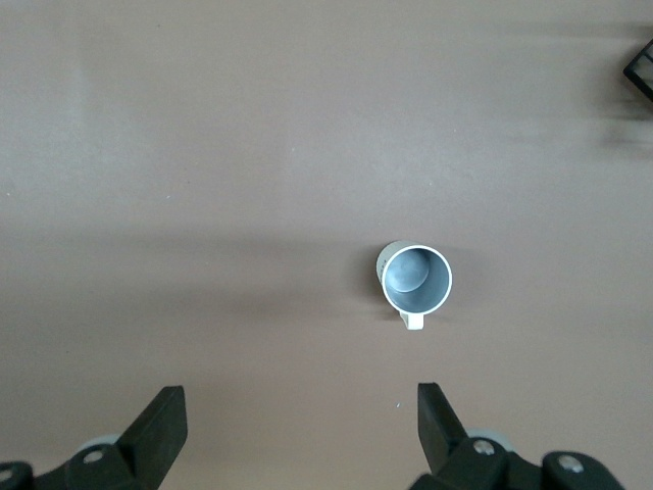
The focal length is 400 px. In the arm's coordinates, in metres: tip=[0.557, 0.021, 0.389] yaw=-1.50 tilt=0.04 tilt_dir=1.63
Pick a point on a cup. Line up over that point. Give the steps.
Cup: pixel (413, 273)
Going straight down, the gripper lands at: (329, 256)
Gap right in the picture ~ 0.117 m
Gap up in the picture ~ -0.023 m
Picture right, in the arm's axes = (cos(yaw), sin(yaw)) = (cos(-1.50), sin(-1.50)) = (0.071, -0.997)
Picture up, in the arm's axes = (-sin(yaw), cos(yaw)) = (0.997, 0.071)
Move = gap right * picture right + gap up * picture up = 0.117 * (0.071, -0.997) + (-0.023) * (0.997, 0.071) = (-0.015, -0.118) m
Target = tip + move = (0.557, 0.021) + (-0.015, -0.118) = (0.542, -0.097) m
Length of the move = sqrt((-0.015)**2 + (-0.118)**2) = 0.119 m
Already lined up (within 0.02 m)? 0.119 >= 0.02, so no
